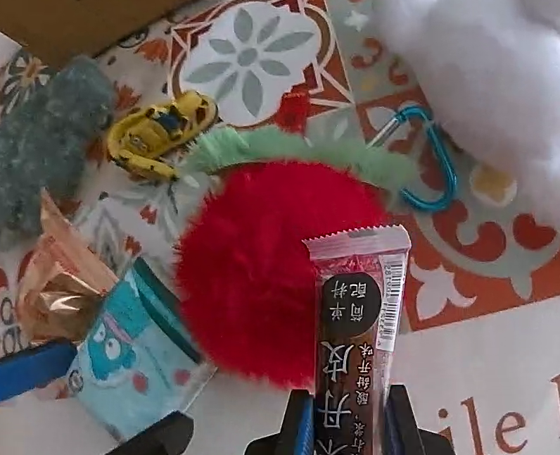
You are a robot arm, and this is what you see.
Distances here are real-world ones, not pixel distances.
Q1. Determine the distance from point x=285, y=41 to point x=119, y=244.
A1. 13.2 cm.

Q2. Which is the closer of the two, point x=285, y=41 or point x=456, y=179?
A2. Point x=456, y=179.

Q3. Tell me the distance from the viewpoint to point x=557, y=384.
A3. 12.9 cm.

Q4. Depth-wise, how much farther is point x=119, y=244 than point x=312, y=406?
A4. 10.6 cm.

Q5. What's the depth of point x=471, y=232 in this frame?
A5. 15.5 cm.

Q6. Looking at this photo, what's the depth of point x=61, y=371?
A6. 17.7 cm.

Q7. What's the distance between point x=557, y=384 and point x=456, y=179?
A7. 9.0 cm.

